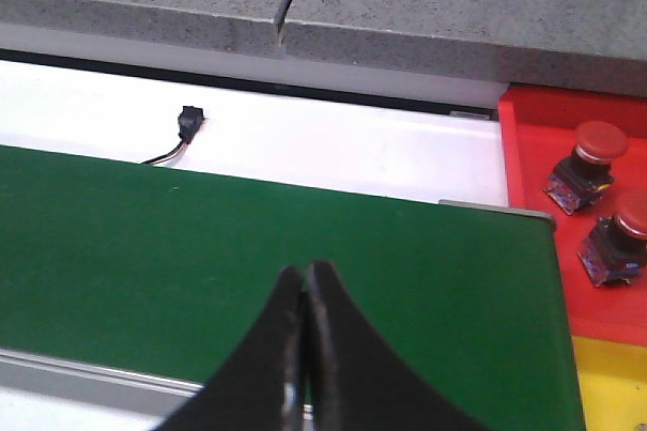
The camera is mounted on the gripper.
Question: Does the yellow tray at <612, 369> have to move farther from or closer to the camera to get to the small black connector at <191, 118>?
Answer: farther

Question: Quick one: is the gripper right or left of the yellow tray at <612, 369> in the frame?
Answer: left

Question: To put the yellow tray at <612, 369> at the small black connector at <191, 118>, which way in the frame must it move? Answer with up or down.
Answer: up

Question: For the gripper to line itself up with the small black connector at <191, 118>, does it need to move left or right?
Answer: left

